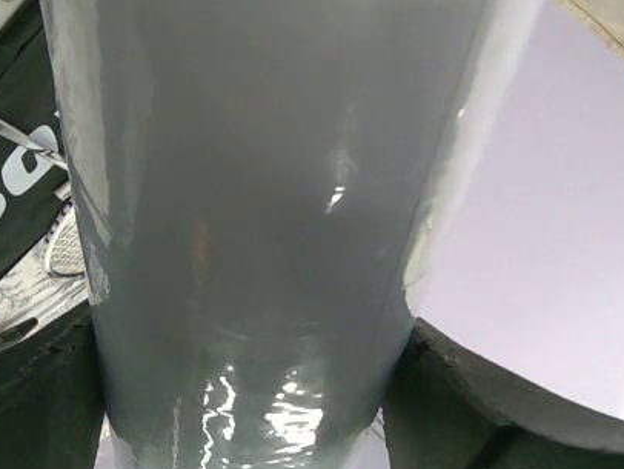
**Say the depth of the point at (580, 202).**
660 mm

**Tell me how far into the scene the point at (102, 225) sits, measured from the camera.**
88 mm

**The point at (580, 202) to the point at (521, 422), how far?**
641 mm

